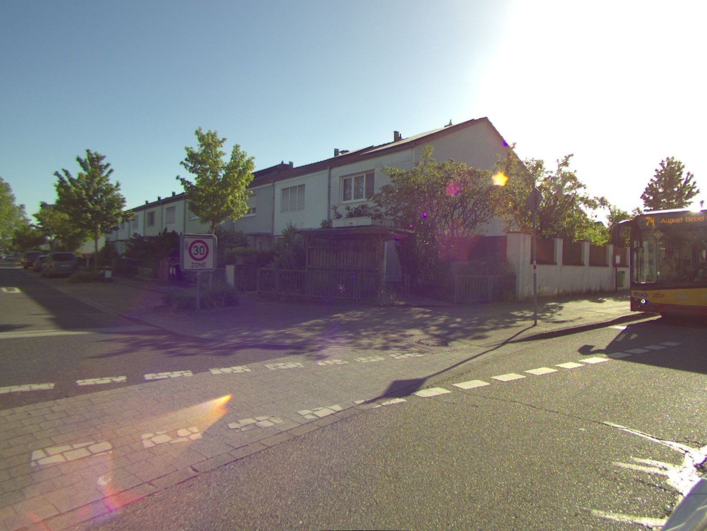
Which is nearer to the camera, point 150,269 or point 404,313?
point 404,313

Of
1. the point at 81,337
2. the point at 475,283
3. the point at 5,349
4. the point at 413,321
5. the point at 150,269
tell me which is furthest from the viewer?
the point at 150,269

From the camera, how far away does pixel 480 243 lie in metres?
16.3

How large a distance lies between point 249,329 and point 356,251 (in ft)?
18.2

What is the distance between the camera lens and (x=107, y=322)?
35.1ft

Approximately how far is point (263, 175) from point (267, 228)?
724 centimetres

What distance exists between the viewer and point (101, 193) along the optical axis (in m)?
26.6

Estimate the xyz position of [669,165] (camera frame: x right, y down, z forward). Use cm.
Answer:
(2786, -844, 3789)

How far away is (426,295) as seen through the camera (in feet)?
48.7

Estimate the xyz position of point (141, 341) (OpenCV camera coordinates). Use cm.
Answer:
(-361, 123, 755)

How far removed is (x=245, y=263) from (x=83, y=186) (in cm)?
1583

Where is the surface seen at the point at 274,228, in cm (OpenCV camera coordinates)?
(-501, -221, 2781)

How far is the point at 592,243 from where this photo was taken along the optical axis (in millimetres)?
18557

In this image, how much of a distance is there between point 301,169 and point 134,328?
20.7 meters

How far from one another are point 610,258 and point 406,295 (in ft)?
40.1

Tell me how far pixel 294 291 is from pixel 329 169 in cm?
1043

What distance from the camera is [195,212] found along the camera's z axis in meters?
12.9

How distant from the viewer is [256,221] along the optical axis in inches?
1169

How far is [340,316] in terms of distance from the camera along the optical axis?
10.9 metres

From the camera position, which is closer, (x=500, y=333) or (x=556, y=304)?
(x=500, y=333)

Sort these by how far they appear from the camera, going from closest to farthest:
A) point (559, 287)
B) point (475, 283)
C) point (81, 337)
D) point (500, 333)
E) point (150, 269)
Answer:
point (81, 337), point (500, 333), point (475, 283), point (559, 287), point (150, 269)

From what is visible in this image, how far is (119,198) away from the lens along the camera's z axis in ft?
89.1
